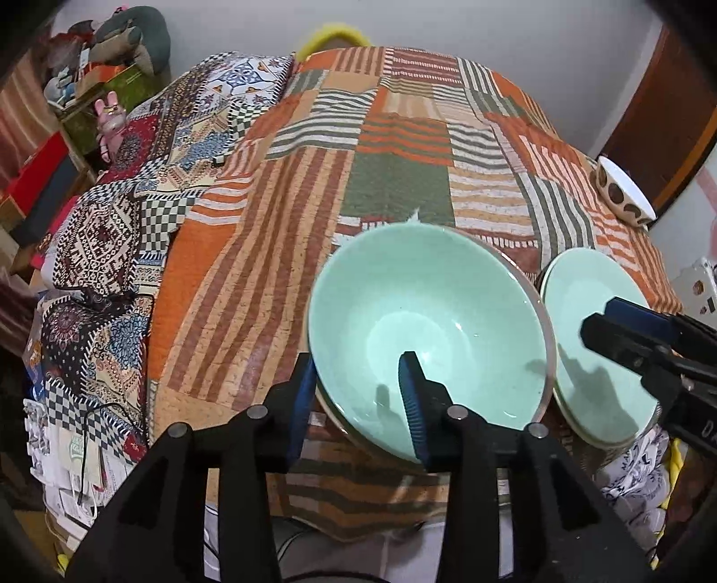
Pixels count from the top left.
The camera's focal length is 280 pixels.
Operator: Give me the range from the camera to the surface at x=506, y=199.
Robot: It's 0.251 m away.
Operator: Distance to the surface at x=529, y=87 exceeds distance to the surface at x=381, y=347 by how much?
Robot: 0.966 m farther.
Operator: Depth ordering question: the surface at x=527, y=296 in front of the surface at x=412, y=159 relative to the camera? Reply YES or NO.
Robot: YES
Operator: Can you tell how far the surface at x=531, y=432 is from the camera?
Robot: Estimated at 0.062 m.
